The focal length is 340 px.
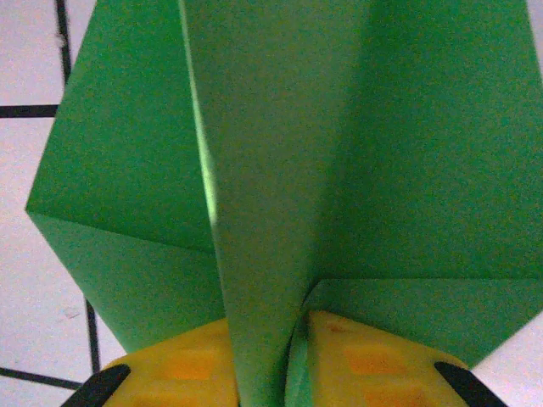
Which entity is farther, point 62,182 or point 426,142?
point 62,182

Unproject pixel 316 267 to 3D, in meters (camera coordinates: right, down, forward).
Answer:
(0.011, 0.015, 0.085)

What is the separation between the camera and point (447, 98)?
0.08 m

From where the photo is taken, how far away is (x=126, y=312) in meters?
0.10

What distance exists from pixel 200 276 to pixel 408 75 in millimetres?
75

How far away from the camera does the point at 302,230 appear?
7.7cm

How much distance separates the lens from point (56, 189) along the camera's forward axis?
4.07 inches

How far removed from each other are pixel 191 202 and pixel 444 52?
0.242 feet

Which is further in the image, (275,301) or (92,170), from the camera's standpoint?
(92,170)

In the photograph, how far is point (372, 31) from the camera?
0.257ft

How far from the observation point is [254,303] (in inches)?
2.70

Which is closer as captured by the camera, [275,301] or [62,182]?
[275,301]

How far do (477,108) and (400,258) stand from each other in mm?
40

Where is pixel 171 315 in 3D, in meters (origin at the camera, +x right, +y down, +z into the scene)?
(-0.029, 0.031, 0.097)

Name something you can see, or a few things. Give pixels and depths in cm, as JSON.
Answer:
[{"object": "paper plane", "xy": [365, 144], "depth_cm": 8.3}]

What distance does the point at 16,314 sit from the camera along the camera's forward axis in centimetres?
12.8

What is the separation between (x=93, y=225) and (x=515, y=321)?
0.12m

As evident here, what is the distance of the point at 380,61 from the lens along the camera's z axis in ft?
0.26
